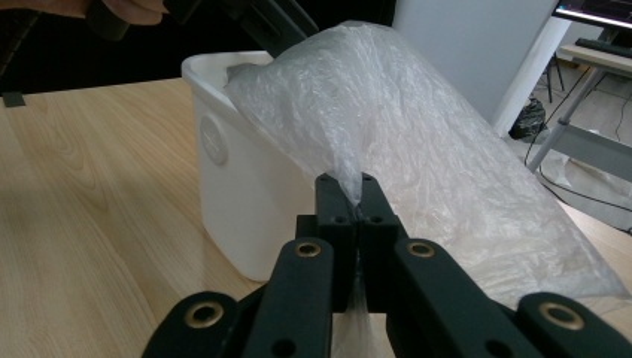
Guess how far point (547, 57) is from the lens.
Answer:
About 1.894 metres from the camera.
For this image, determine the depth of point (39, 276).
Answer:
Its depth is about 0.244 metres.
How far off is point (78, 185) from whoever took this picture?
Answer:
Estimated at 0.329 metres.
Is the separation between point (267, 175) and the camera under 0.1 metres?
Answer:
No.
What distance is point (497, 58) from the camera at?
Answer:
Depth: 1.574 metres.
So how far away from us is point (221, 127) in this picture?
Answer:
Around 0.202 metres.
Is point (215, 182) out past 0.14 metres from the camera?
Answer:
Yes.
